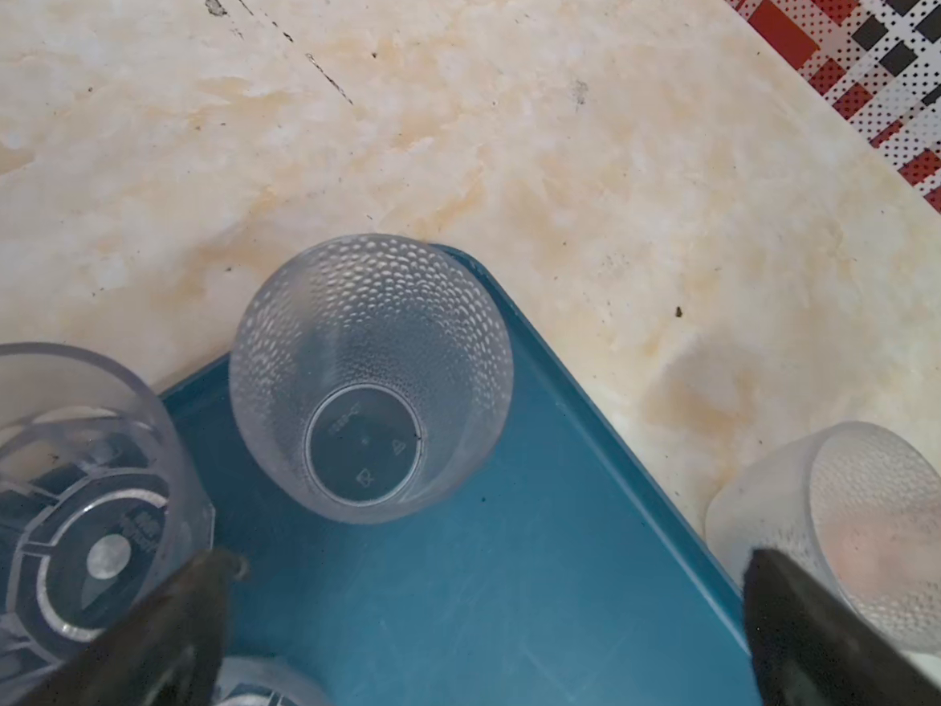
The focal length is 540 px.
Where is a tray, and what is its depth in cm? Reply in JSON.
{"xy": [526, 622], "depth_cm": 22.5}
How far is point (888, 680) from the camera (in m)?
0.065
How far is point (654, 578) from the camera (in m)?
0.247
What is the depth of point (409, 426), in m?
0.239
